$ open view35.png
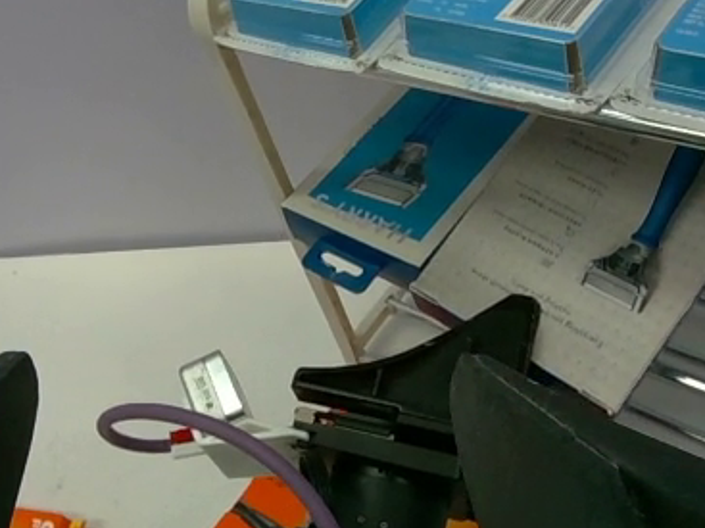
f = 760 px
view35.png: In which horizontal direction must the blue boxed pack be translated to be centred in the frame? left
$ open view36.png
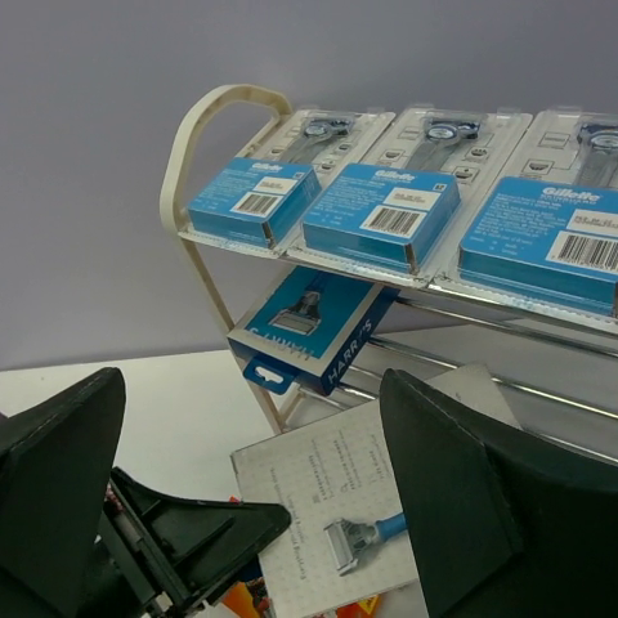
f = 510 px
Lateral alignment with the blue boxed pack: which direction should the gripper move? right
